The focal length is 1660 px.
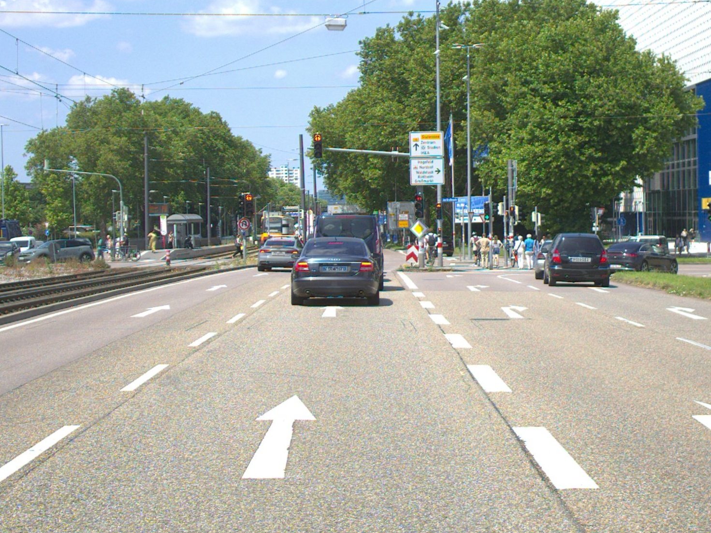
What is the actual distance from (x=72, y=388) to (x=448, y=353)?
229 inches

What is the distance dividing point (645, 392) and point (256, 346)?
24.3 ft

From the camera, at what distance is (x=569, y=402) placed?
14651 millimetres

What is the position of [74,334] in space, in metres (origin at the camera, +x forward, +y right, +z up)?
(24.01, -4.08, -0.98)

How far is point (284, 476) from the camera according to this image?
10228 mm

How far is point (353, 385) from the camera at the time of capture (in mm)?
16163

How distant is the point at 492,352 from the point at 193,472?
34.6 ft

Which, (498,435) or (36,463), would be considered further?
(498,435)

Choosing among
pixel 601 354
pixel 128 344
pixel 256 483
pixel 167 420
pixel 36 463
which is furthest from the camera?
pixel 128 344

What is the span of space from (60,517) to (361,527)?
5.44 ft

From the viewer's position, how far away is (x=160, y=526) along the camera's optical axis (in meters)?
8.55

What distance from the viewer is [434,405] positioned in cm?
1442

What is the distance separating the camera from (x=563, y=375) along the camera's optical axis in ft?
56.8

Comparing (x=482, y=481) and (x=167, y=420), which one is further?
(x=167, y=420)

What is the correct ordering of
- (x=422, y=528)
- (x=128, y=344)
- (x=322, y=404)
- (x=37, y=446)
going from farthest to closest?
(x=128, y=344) → (x=322, y=404) → (x=37, y=446) → (x=422, y=528)

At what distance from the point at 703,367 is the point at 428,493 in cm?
992

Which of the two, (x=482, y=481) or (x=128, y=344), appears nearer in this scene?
(x=482, y=481)

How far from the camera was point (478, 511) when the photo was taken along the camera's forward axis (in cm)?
894

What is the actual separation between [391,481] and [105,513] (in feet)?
6.16

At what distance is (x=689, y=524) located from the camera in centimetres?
846

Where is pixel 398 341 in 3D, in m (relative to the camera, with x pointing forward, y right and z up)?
(22.69, 0.59, -1.02)

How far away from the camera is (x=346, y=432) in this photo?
1245cm

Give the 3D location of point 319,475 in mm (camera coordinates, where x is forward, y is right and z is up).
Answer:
(10352, -223, -1298)
